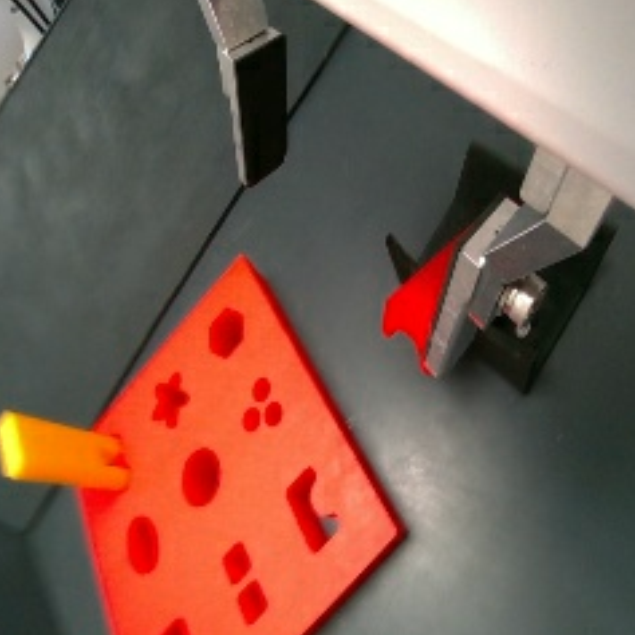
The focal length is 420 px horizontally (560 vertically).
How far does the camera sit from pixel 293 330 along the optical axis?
397mm

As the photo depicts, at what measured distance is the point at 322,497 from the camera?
12.06 inches

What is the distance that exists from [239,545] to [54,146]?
343 millimetres

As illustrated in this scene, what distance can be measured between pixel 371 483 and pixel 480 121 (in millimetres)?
272

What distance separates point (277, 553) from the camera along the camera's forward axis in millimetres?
308

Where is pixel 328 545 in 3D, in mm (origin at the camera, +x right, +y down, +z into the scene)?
(8, 122, 296)

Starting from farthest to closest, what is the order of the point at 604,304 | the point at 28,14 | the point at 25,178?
the point at 28,14, the point at 25,178, the point at 604,304

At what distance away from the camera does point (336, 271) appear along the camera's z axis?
0.410 m

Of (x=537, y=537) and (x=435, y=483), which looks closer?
(x=537, y=537)

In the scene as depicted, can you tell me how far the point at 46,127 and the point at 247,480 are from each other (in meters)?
0.330

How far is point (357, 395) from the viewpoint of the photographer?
37.0 centimetres

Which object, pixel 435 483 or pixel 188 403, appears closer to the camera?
pixel 435 483

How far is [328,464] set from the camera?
1.021 feet

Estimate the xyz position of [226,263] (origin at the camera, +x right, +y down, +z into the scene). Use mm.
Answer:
(-100, -44, 463)

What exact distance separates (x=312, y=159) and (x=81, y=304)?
27.3cm

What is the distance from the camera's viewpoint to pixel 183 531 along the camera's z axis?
13.39 inches

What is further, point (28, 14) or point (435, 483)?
point (28, 14)

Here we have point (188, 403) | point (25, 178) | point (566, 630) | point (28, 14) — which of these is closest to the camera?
point (566, 630)

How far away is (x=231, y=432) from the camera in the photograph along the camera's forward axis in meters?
0.348

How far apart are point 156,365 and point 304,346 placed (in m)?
0.140

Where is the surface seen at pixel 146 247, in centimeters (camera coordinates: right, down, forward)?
(-18.6, -5.7, 45.5)

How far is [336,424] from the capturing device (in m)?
0.318

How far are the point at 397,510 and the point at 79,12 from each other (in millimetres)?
455
